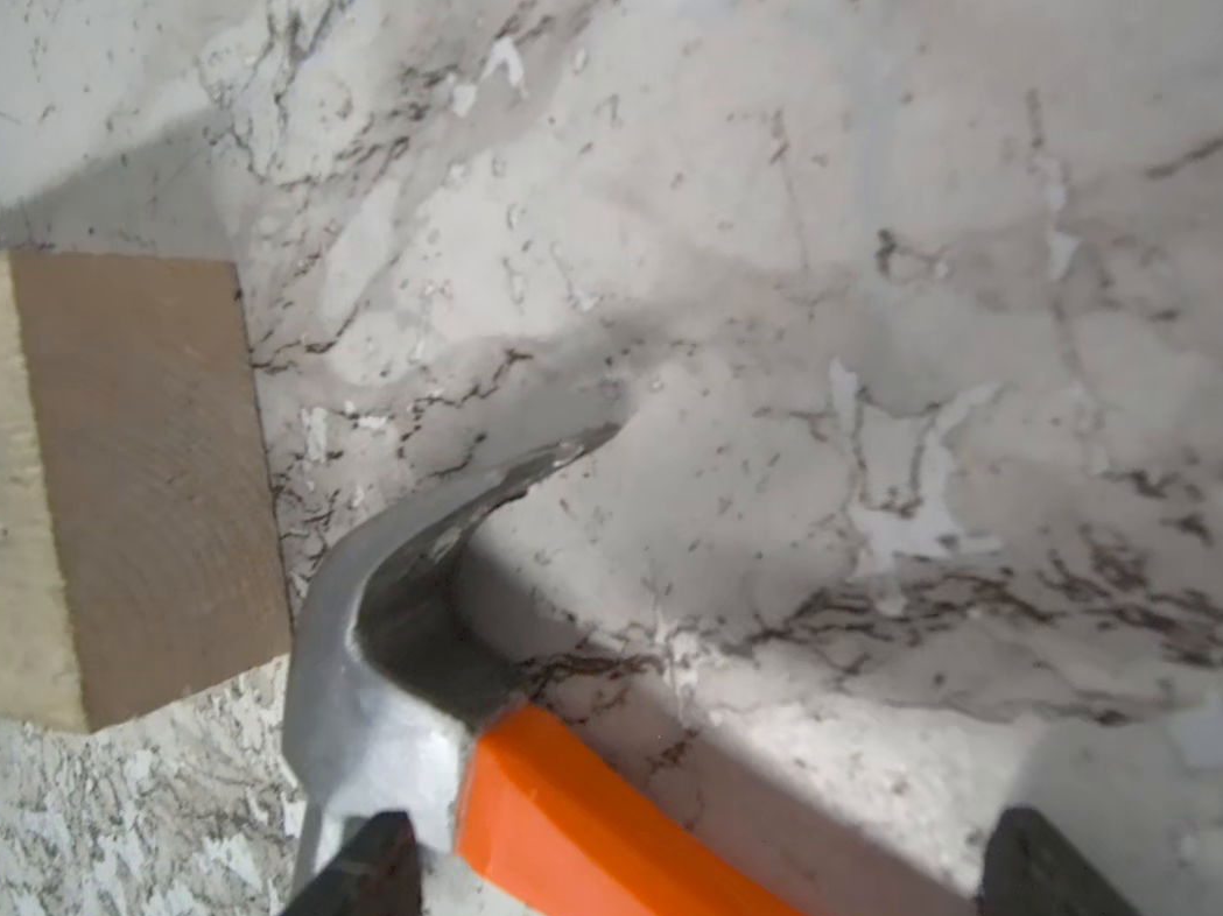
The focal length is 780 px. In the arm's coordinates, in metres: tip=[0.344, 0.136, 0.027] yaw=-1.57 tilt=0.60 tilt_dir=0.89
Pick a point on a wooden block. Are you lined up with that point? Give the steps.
Wooden block: pixel (67, 585)
Going straight down, the gripper lands at: (760, 769)
Offset right in the picture ≈ -0.111 m
Offset up in the picture ≈ 0.019 m
Picture right, in the arm's axes = (cos(yaw), sin(yaw)) = (cos(-1.57), sin(-1.57)) = (0.001, -1.000)
Picture up, in the arm's axes = (-sin(yaw), cos(yaw)) = (1.000, 0.001)
Move = offset right × picture right + offset up × picture up = -0.111 × (0.001, -1.000) + 0.019 × (1.000, 0.001) = (0.019, 0.111) m
New position = tip + move = (0.344, 0.136) + (0.019, 0.111) = (0.363, 0.247) m
Distance to move = √(0.019² + 0.111²) = 0.113 m
Lined up (within 0.02 m)? 0.113 ≥ 0.02, so no
